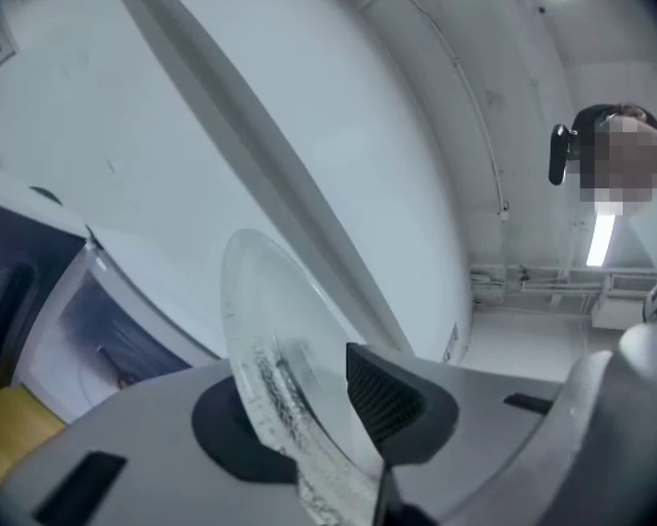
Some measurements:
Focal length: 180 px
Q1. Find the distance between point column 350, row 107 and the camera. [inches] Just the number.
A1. 28.1

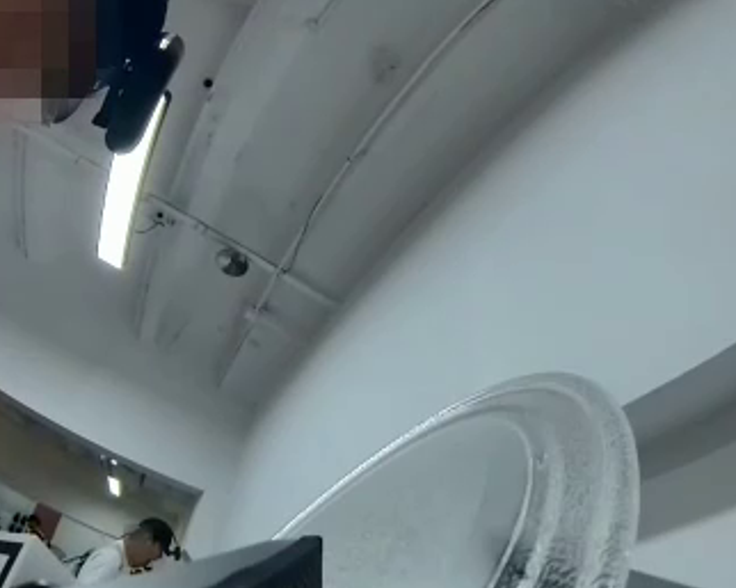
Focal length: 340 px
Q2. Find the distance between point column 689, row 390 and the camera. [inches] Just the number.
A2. 14.0

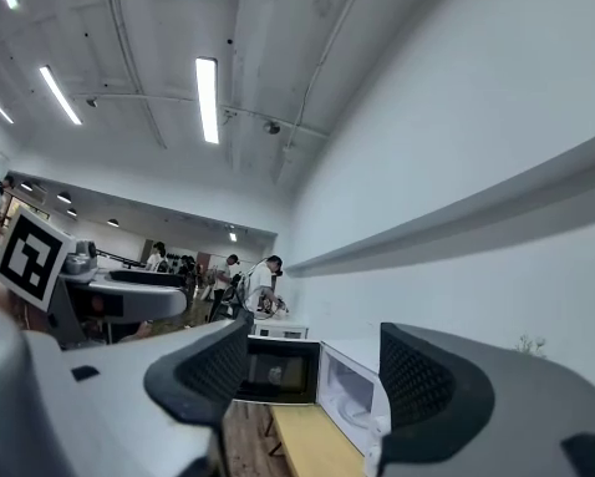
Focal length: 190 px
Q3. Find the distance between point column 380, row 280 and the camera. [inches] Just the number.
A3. 41.5

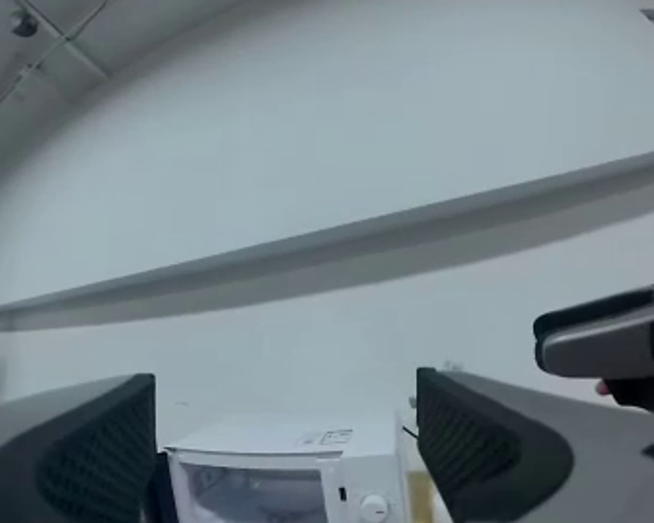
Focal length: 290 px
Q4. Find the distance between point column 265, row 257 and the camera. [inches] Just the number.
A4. 40.1

